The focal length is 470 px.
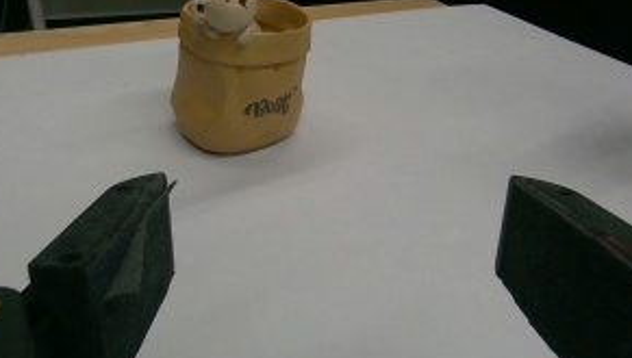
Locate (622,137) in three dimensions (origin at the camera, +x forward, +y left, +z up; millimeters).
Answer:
(405, -254, 34)

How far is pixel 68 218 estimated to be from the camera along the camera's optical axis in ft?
0.75

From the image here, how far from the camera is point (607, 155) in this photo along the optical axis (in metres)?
0.38

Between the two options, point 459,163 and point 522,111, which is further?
point 522,111

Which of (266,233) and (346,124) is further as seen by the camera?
(346,124)

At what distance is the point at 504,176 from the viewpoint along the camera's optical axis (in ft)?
1.07

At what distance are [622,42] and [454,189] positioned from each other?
753 millimetres

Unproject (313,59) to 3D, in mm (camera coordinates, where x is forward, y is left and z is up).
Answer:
(437, 3, 110)

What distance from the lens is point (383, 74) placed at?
1.424 feet

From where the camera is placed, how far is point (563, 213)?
3.27 inches

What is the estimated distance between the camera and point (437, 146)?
34.6 cm

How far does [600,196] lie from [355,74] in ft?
0.70

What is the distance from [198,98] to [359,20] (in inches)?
12.92

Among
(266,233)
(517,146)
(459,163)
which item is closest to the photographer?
(266,233)

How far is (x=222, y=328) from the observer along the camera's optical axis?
194mm

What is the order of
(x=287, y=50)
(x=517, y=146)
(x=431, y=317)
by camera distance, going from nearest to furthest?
(x=431, y=317), (x=287, y=50), (x=517, y=146)

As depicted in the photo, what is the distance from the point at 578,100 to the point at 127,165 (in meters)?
0.41

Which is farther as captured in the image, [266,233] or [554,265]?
[266,233]

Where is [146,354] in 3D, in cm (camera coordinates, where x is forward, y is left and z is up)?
(17.8, 6.6, -6.8)

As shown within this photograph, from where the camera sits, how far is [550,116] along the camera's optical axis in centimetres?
41.7

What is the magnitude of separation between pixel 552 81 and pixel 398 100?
0.632ft

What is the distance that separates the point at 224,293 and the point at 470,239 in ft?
0.46

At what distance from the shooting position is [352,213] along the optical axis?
0.27 m
